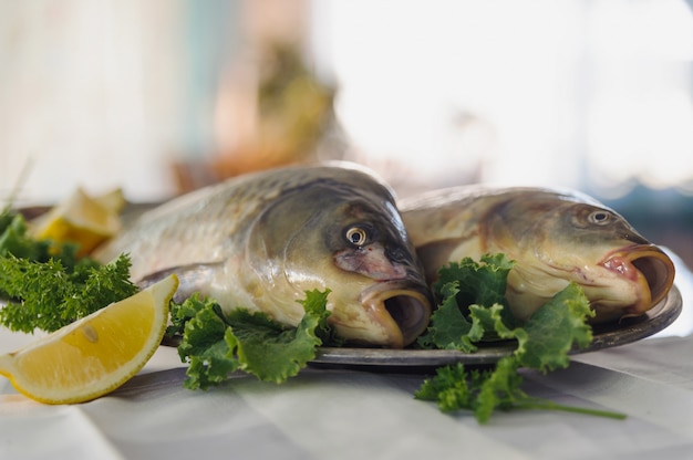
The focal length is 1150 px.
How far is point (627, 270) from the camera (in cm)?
66.2
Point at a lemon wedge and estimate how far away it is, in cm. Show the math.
Location: (82, 220)
Opposite edges: (31, 233), (121, 209)
Span in pixels = sqrt((121 - 31)**2 + (233 - 209)**2) = 93 px
Real span ~ 8.1 cm
Distance from the camera = focal length * real span / span in pixels = 1150 * 8.1 / 93 = 100.2 cm
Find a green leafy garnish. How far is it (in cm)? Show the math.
Location: (494, 323)
Opposite edges: (421, 345), (591, 334)
Span in pixels = sqrt((591 - 421)**2 + (345 - 334)**2) = 170 px
Real span ~ 9.1 cm
Distance from the camera = focal length * real span / span in pixels = 1150 * 9.1 / 170 = 61.6 cm
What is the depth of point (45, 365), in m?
0.623
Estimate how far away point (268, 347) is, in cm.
63.8
